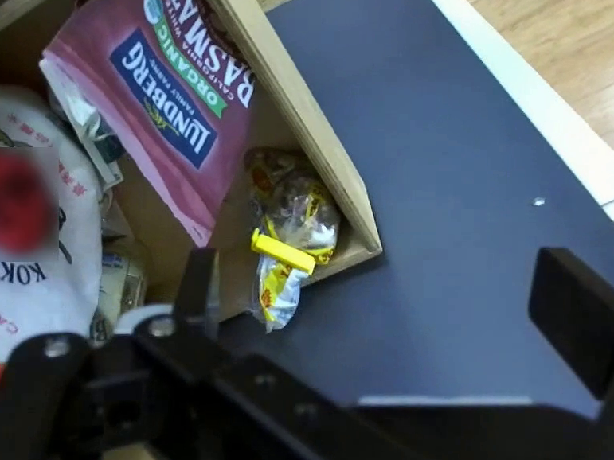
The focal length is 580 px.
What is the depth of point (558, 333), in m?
0.14
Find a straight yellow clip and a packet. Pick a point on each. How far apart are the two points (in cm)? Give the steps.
Straight yellow clip: pixel (266, 245), depth: about 49.1 cm
Packet: pixel (142, 64), depth: about 33.5 cm
Difference across the image: about 13.6 cm
Depth difference = 49.1 - 33.5 = 15.6 cm
Total distance = sqrt(difference across the image^2 + depth difference^2) = sqrt(13.6^2 + 15.6^2) = 20.7 cm
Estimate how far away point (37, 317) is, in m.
0.35
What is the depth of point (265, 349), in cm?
53.5
